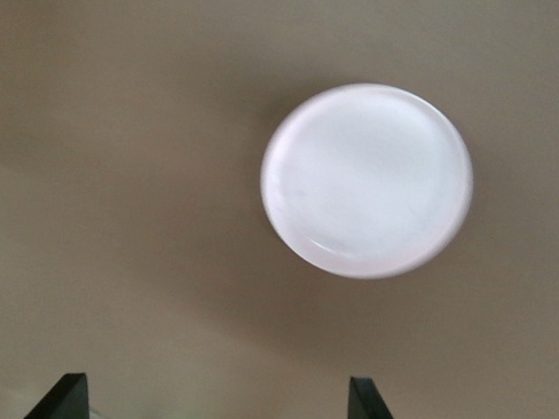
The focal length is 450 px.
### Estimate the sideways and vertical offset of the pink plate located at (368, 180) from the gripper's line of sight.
12.4 centimetres to the right / 7.3 centimetres up

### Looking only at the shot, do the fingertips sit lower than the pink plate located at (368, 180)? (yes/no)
Yes

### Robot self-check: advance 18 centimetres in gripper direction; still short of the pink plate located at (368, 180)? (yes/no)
Yes

